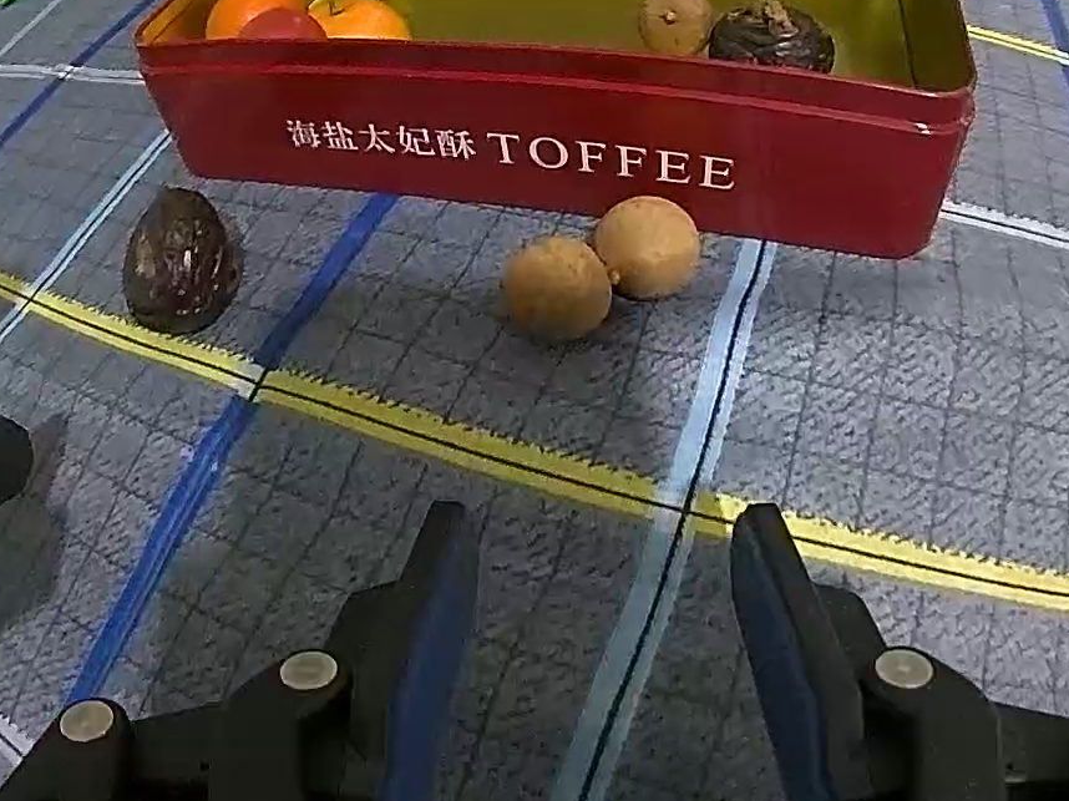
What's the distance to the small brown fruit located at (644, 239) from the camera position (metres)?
Approximately 0.170 metres.
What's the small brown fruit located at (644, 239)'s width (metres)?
Just about 0.022 metres.
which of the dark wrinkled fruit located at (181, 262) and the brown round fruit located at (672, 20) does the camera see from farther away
The farther one is the brown round fruit.
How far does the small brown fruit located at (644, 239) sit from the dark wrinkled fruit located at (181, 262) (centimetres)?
They're about 11.4 centimetres apart.
